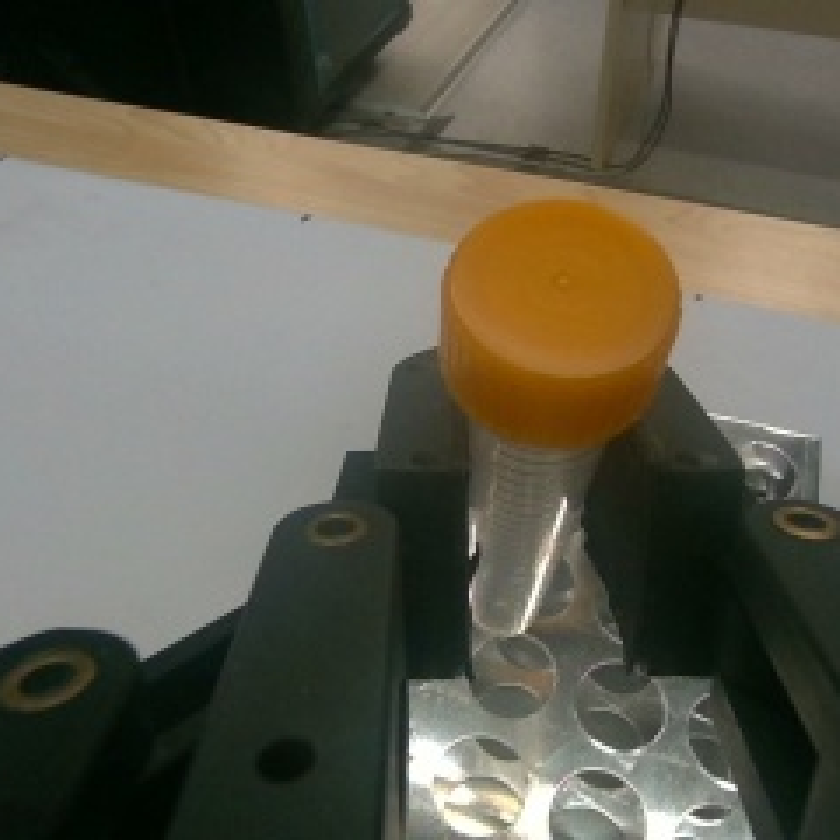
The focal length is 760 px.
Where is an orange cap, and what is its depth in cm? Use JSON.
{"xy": [561, 281], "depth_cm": 6.3}
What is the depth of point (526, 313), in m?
0.063
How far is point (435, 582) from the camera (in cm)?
7.7
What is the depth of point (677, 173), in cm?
160.9
